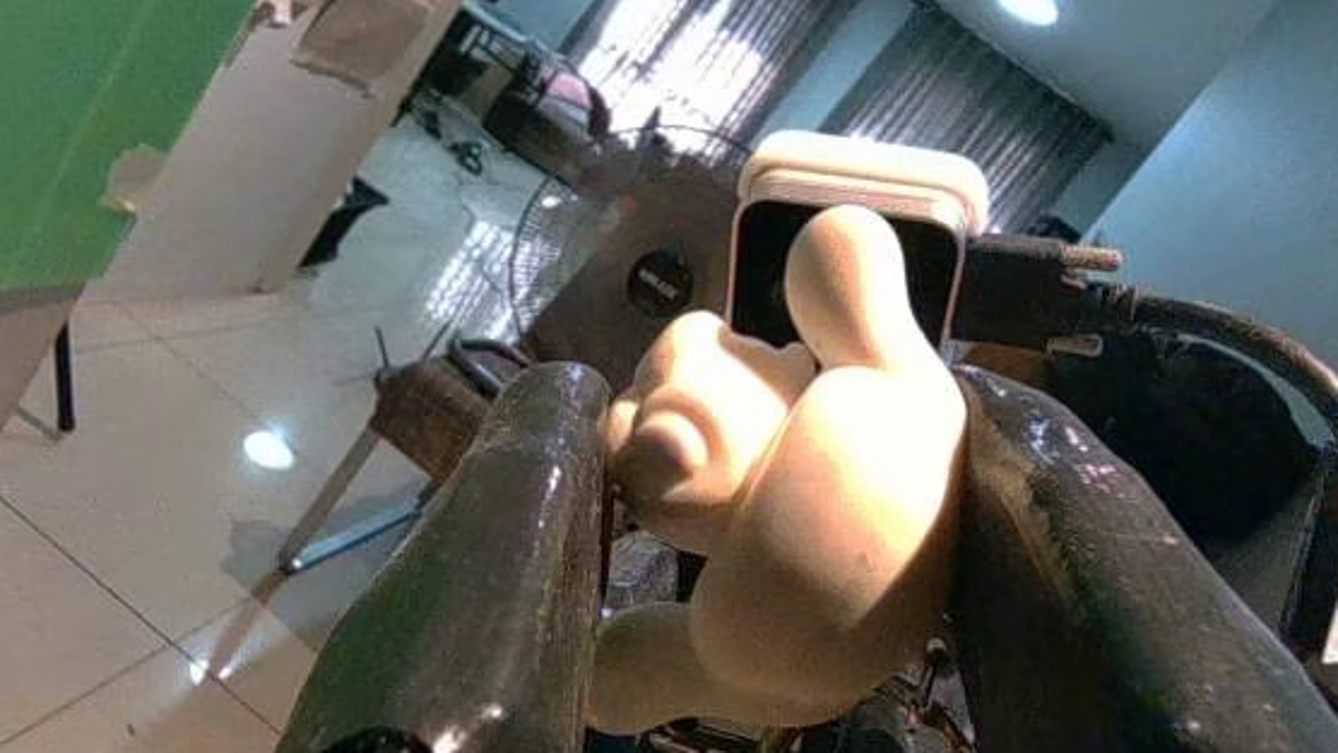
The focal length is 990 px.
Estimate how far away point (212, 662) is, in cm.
119.0
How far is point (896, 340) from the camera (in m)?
0.093
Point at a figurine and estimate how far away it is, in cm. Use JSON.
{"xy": [790, 460], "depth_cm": 8.6}
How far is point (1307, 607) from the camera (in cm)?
14.0
